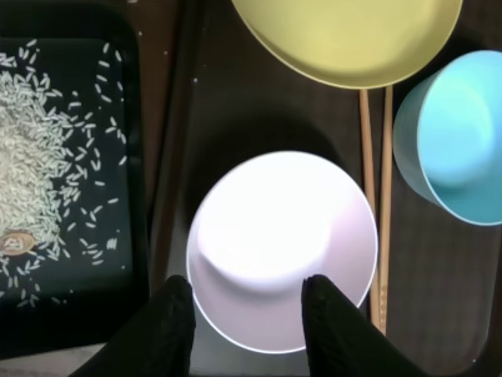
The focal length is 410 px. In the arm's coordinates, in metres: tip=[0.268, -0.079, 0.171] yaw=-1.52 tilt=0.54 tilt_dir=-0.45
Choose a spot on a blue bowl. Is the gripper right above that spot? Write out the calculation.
Blue bowl: pixel (475, 126)
Where the gripper would land: (167, 206)
Offset right in the image ≈ 0.240 m
Offset up in the image ≈ 0.060 m
Image right, in the arm's axes = (cos(yaw), sin(yaw)) = (cos(-1.52), sin(-1.52)) = (0.051, -0.999)
Image up, in the arm's axes = (-sin(yaw), cos(yaw)) = (0.999, 0.051)
Move = offset right × image right + offset up × image up = 0.240 × (0.051, -0.999) + 0.060 × (0.999, 0.051) = (0.072, -0.237) m
Target = tip + move = (0.268, -0.079) + (0.072, -0.237) = (0.340, -0.316) m
Distance to move = √(0.072² + (-0.237)²) = 0.248 m
Lined up (within 0.02 m)? 0.248 ≥ 0.02, so no
